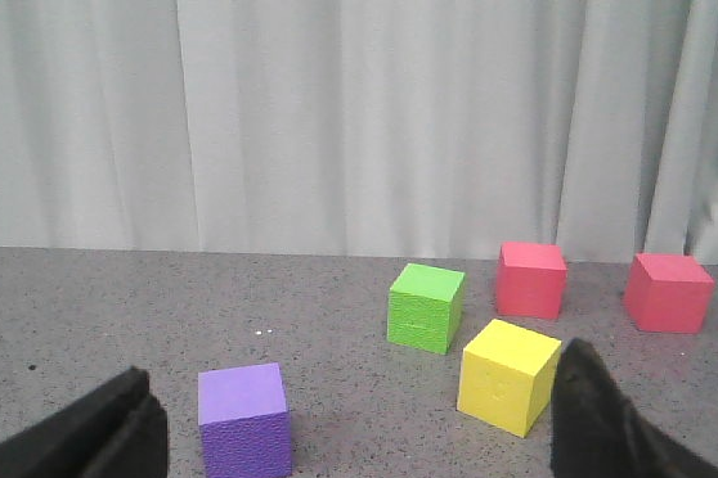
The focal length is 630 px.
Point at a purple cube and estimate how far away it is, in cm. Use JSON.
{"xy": [242, 405], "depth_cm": 44.2}
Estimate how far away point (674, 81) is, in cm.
69.5
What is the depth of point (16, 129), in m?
0.74
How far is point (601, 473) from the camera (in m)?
0.09
